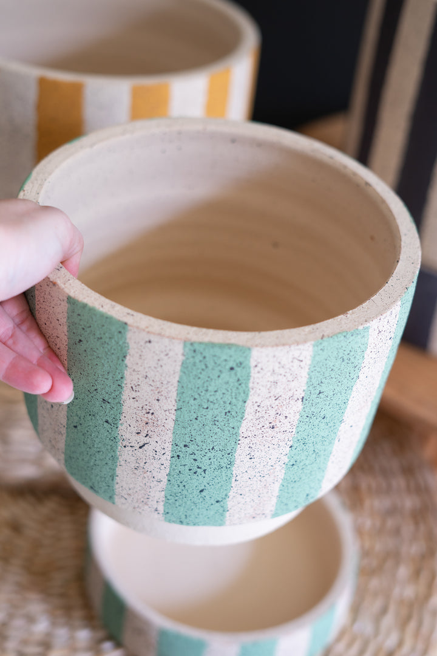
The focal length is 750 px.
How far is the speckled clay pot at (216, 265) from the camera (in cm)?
48.8
